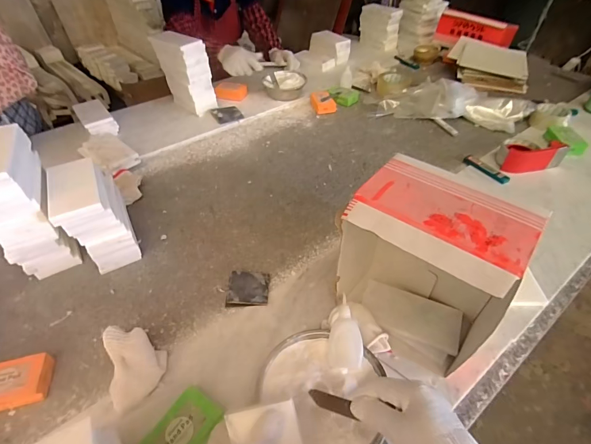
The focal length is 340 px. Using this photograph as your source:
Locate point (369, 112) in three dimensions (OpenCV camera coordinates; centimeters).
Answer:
(24.0, -35.3, 109.3)

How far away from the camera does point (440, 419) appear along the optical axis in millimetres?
312

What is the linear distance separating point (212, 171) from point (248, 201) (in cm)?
16.6

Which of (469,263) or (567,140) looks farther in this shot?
(567,140)

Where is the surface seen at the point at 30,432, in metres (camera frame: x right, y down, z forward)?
(-0.354, 0.281, 0.453)

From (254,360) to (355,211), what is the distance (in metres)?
0.278

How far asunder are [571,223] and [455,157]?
0.295m

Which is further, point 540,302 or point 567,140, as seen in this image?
point 567,140

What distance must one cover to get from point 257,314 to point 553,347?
144.3 centimetres

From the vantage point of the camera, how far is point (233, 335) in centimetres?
53.4

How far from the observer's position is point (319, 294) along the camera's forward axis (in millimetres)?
584

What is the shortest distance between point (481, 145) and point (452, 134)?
0.086 m

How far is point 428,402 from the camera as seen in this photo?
32.4cm

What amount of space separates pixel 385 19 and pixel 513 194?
1.040m

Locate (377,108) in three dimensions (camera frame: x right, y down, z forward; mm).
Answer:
(260, -356, 1069)

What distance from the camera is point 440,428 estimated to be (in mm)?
306

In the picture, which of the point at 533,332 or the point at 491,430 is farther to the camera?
the point at 491,430

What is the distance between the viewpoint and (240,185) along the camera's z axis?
0.825 m

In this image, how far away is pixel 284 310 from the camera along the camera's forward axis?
56.0cm

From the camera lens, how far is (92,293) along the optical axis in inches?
23.90

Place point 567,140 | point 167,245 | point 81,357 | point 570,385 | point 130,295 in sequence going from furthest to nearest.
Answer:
point 570,385 > point 567,140 > point 167,245 > point 130,295 > point 81,357

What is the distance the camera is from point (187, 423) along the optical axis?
419mm

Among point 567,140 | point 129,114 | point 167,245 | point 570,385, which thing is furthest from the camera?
point 570,385
